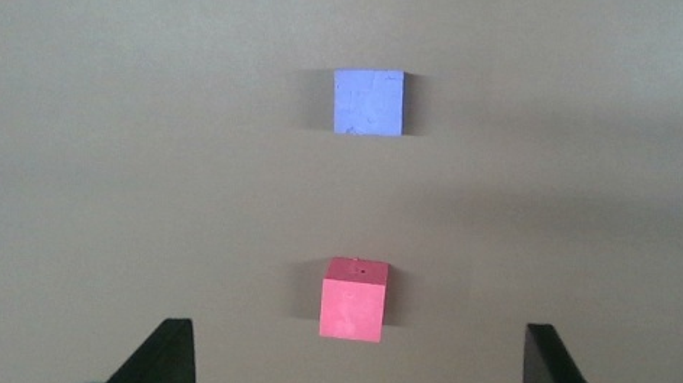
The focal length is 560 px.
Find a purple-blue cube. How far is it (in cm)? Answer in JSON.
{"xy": [369, 100], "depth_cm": 50.7}
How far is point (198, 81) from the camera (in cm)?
56.8
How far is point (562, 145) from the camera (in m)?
0.568
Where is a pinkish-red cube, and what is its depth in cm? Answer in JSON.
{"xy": [353, 302], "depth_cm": 53.6}
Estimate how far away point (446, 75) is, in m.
0.561
